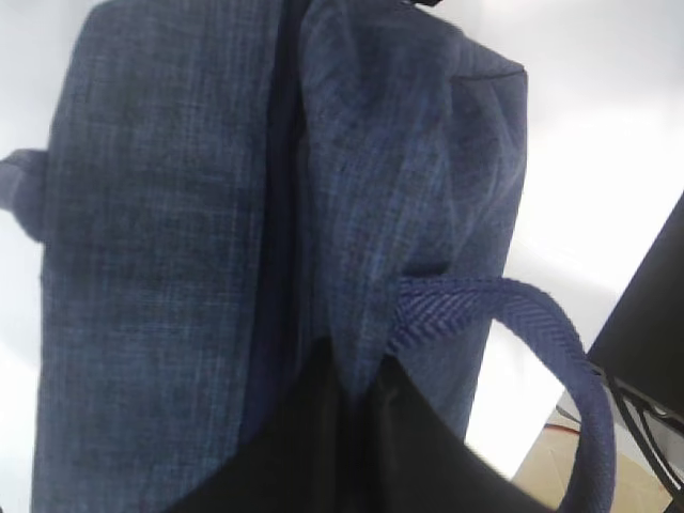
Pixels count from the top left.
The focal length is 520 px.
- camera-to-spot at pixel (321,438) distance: 79 mm
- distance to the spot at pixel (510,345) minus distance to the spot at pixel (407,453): 247 mm
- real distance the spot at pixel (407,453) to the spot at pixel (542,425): 293 mm
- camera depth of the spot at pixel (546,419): 330 mm
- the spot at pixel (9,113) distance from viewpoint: 325 mm
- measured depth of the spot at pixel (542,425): 330 mm
